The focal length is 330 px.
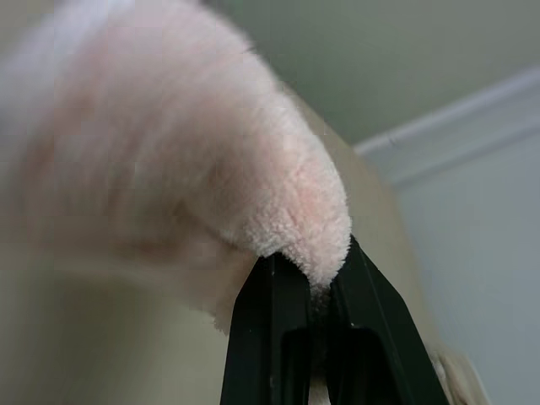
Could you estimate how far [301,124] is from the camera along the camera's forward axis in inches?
2.78

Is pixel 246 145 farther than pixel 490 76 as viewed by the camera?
No

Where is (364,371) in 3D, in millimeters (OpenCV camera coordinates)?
(17, 31, 60)

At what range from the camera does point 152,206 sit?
0.262 ft

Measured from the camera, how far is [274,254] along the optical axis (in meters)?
0.065

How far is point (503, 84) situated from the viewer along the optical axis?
91.1 cm

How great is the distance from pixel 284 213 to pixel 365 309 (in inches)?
0.94

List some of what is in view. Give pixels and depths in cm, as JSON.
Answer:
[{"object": "fluffy pink towel", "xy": [211, 169], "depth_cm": 6.9}]

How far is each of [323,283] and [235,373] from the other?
0.92 inches

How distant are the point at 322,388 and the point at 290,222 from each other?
1.39 inches

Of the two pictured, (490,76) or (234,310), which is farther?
(490,76)

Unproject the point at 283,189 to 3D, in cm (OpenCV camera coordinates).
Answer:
(0.3, -0.3, 6.5)

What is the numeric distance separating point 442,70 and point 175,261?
995mm

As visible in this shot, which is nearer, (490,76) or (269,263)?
(269,263)

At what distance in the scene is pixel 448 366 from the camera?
1.733 ft

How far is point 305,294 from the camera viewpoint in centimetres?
6.2

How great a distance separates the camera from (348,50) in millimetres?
842

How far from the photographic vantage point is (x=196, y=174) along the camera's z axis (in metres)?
0.070
